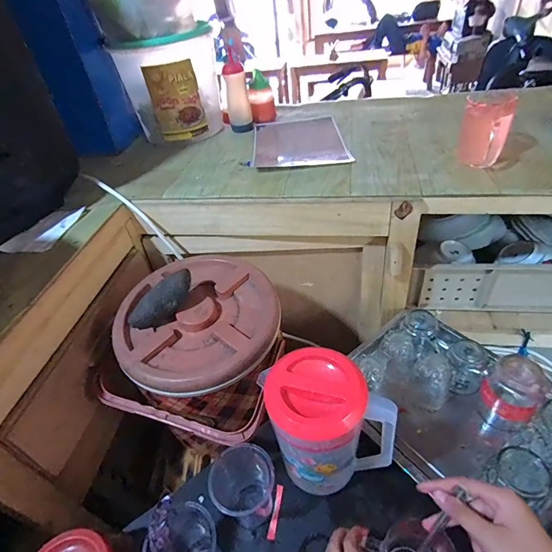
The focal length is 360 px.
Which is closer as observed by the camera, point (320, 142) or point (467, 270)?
point (467, 270)

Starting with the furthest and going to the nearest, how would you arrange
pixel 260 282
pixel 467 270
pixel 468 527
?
pixel 467 270 > pixel 260 282 > pixel 468 527

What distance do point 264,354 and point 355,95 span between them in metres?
0.895

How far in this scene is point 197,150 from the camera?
89.0 cm

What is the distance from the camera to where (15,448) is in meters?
0.509

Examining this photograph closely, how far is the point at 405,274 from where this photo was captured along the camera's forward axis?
2.390ft

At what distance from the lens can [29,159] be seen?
0.640 m

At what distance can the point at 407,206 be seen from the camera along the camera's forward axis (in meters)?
0.632

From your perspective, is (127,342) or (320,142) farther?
(320,142)

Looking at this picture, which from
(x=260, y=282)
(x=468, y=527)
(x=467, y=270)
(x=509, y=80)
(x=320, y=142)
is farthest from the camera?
(x=509, y=80)

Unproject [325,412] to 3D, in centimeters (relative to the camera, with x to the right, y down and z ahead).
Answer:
(6.0, 16.5, 44.0)

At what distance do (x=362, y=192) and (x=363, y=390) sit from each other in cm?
36.2

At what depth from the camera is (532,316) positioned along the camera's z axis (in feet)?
2.592

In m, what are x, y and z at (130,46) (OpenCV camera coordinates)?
(-0.321, -0.509, 0.804)

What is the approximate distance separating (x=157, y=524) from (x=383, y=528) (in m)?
0.321

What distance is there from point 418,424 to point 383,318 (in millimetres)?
239

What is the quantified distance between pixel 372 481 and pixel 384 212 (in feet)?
1.444

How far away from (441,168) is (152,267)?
632 millimetres

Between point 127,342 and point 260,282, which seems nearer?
point 127,342

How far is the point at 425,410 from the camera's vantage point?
64.3 cm

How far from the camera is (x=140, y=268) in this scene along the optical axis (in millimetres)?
769

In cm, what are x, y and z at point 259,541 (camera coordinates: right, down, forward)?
(-2.5, 38.9, 53.3)

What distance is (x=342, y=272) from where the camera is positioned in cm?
79.8
